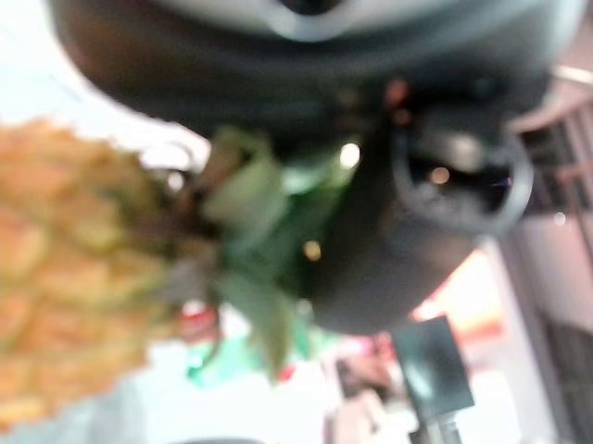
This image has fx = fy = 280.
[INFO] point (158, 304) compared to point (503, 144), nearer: point (503, 144)
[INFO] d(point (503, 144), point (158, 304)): 10 cm
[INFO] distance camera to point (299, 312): 10 cm
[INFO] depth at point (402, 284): 7 cm
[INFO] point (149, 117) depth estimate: 6 cm
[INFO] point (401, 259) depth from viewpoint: 7 cm
